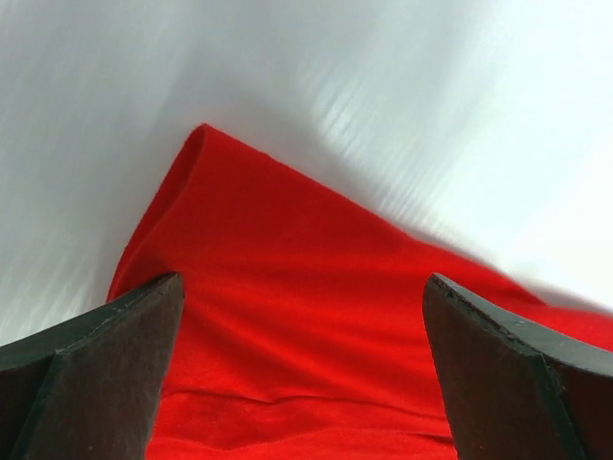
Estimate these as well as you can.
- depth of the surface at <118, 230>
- The depth is 5.3 in.
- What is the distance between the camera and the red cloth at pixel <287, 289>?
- I'd say 6.3 in.
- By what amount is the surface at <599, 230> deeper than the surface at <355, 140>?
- About 2.9 in.
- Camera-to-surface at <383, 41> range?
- I'd estimate 5.2 in.
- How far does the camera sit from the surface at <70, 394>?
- Looks like 3.1 in.
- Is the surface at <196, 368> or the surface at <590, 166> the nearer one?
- It looks like the surface at <196, 368> is nearer.
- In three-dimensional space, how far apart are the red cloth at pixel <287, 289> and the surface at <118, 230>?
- The distance is about 2.5 in.
